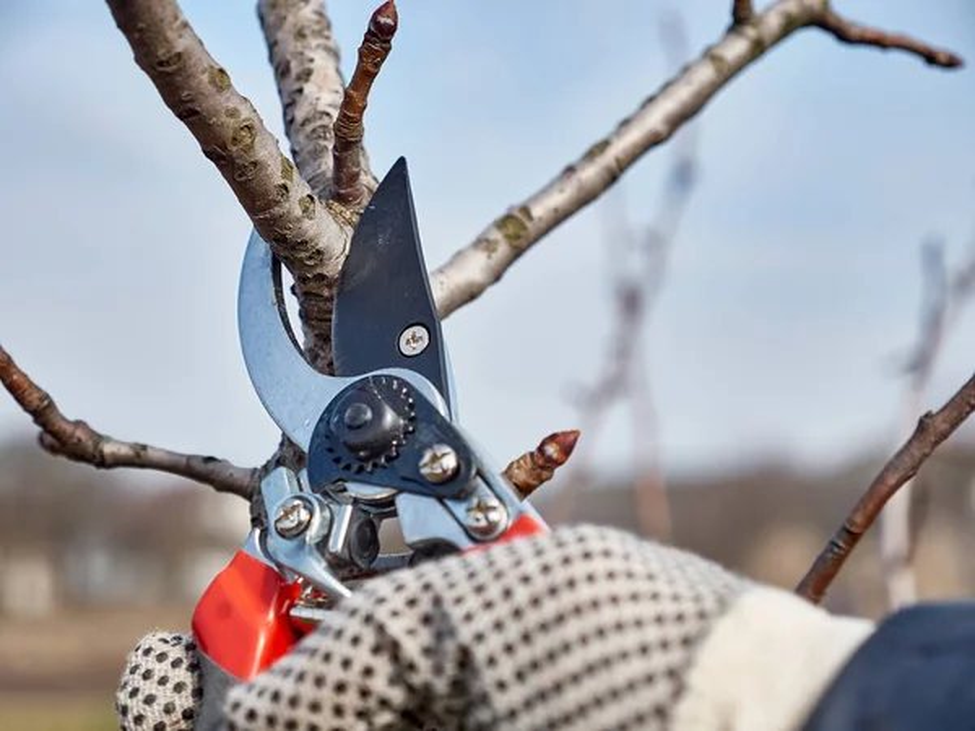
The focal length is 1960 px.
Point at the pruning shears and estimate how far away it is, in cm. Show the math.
Location: (348, 445)
Edges: (207, 704), (402, 158)
Apparent size = √((402 − 207)² + (704 − 158)²) = 580 px
Physical size ≈ 14.4 cm
Depth = focal length × physical size ÷ apparent size = 1960 × 14.4 ÷ 580 = 48.7 cm
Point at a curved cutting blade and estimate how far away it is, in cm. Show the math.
Location: (387, 294)
Edges: (390, 366), (394, 164)
Apparent size = √((394 − 390)² + (366 − 164)²) = 202 px
Physical size ≈ 5.4 cm
Depth = focal length × physical size ÷ apparent size = 1960 × 5.4 ÷ 202 = 52.4 cm
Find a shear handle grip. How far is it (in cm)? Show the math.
Location: (246, 618)
Edges: (231, 676), (259, 559)
Apparent size = √((259 − 231)² + (676 − 559)²) = 120 px
Physical size ≈ 2.9 cm
Depth = focal length × physical size ÷ apparent size = 1960 × 2.9 ÷ 120 = 47.4 cm
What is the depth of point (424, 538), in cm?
46.8
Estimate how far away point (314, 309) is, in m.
0.560
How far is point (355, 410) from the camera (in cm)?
49.2
